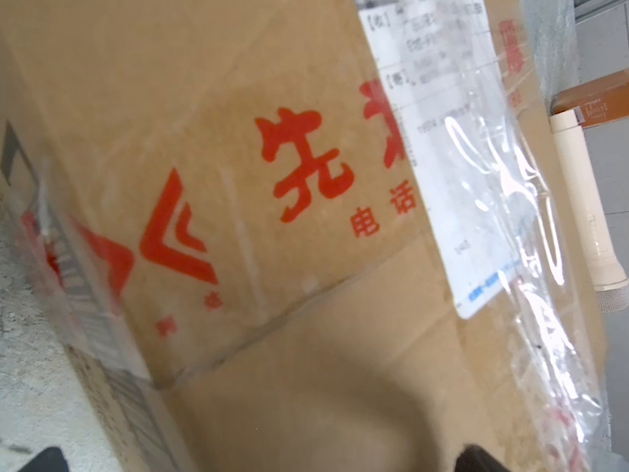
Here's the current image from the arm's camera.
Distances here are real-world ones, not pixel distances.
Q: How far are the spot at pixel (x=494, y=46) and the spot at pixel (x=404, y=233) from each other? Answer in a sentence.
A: The actual distance between the spot at pixel (x=494, y=46) and the spot at pixel (x=404, y=233) is close to 8.5 cm.
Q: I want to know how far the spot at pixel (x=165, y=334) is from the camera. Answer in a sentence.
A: The z-distance from the camera to the spot at pixel (x=165, y=334) is 6.6 cm.
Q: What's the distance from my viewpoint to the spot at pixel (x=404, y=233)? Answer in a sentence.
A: From the viewpoint of this photo, the spot at pixel (x=404, y=233) is 10.1 cm away.
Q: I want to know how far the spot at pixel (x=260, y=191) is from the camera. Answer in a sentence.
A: The spot at pixel (x=260, y=191) is at a depth of 7.8 cm.
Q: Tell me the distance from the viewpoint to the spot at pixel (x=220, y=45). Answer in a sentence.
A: Along the camera's viewing axis, the spot at pixel (x=220, y=45) is 7.5 cm out.
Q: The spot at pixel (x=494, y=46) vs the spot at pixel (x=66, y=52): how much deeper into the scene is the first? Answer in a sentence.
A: Compared with the spot at pixel (x=66, y=52), the spot at pixel (x=494, y=46) is farther from the lens by 8.7 cm.
